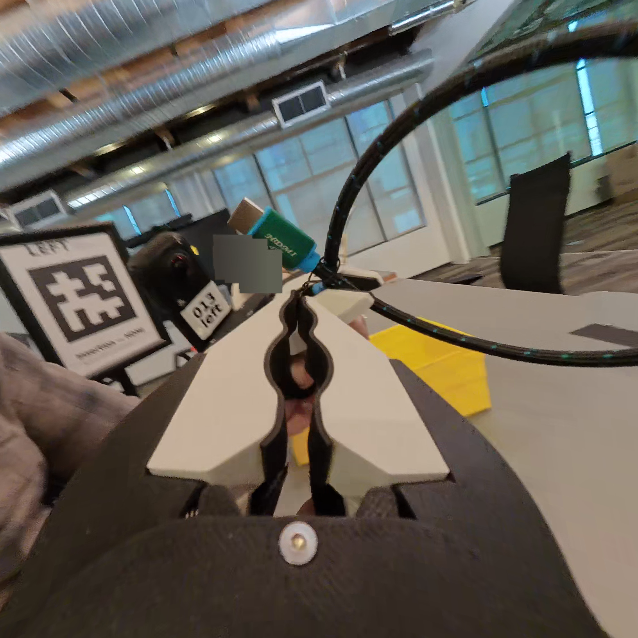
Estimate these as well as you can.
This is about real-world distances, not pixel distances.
The point at (201, 409) from the point at (594, 495), distance?

380 millimetres

how far between the point at (541, 79) and the point at (159, 9)

5520 millimetres

Could you check which is nearer to the camera, the point at (594, 495) or the point at (201, 409)?

the point at (201, 409)

What's the distance from my viewpoint to the point at (217, 372)?

87 millimetres

Estimate the distance from the camera to the point at (159, 9).

2054 millimetres

The point at (541, 79): less than 2000 millimetres from camera? Answer yes or no.

no

Estimate the distance from the camera to the point at (334, 410).

78 millimetres

